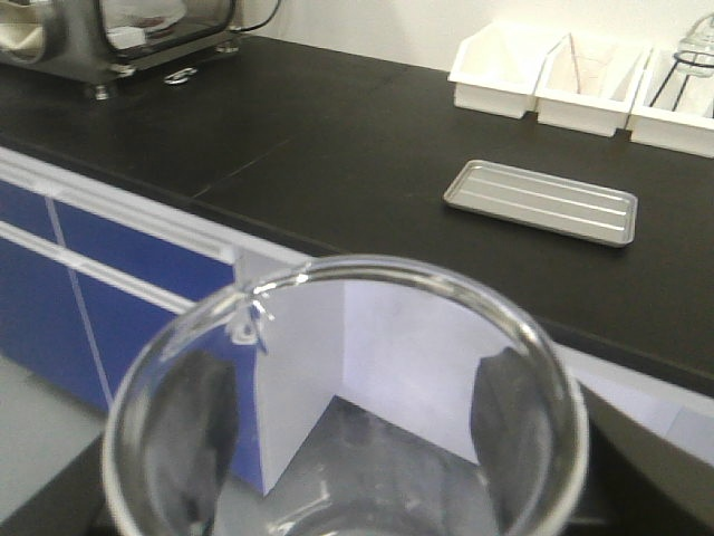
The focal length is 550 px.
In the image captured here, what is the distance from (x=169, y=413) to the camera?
10.0cm

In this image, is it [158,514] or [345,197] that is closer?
[158,514]

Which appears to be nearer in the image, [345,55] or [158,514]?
[158,514]

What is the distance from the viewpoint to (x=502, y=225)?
712mm

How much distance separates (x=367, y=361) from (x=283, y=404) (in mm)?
246

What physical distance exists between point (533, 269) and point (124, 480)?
0.603 meters

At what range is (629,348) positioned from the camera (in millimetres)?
538

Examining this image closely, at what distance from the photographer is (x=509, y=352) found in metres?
0.109

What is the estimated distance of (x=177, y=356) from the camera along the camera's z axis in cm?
10.7

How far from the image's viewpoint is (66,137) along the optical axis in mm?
892

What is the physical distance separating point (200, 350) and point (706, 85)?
112.4 cm

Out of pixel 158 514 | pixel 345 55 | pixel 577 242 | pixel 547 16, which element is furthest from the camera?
pixel 345 55

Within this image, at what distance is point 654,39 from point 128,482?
1217 mm

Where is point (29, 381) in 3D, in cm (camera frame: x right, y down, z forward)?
(-87.9, 34.9, 149.6)

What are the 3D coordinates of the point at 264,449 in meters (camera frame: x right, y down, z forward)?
(-0.173, 0.374, 1.045)

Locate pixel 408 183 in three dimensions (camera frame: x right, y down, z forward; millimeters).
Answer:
(76, -98, 799)

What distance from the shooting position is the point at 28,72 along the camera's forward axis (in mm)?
1153

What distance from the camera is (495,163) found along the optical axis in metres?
0.860

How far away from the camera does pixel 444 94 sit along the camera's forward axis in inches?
44.38

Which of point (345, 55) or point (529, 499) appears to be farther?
point (345, 55)

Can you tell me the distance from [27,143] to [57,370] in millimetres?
632

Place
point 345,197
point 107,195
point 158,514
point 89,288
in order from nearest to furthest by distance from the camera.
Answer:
point 158,514
point 345,197
point 107,195
point 89,288

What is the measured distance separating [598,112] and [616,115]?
2.9cm
